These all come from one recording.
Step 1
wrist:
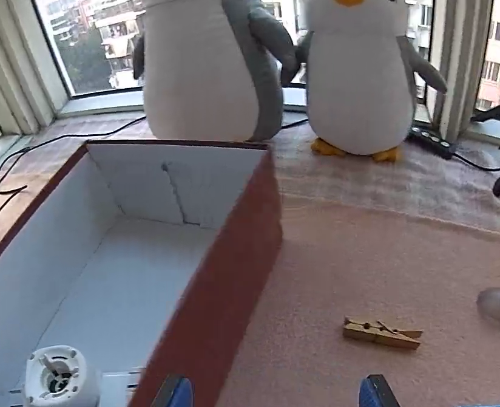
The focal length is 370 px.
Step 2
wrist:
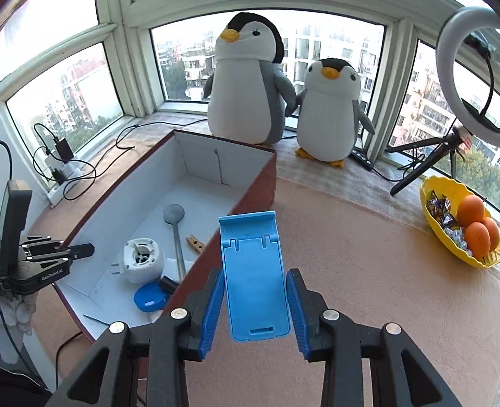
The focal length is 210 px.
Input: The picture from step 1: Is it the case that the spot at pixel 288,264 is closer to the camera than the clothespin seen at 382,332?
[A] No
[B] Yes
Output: [A]
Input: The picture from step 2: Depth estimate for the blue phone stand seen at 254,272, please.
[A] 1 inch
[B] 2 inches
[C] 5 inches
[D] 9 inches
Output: [C]
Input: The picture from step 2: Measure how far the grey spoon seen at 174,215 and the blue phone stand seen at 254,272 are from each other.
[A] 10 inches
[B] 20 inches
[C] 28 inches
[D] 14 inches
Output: [A]
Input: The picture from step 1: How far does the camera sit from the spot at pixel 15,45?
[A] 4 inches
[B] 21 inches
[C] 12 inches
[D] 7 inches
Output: [B]
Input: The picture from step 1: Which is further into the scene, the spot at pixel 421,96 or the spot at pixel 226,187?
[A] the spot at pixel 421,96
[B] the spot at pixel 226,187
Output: [A]
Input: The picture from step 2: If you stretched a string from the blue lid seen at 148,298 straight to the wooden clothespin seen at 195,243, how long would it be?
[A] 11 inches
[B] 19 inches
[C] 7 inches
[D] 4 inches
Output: [D]
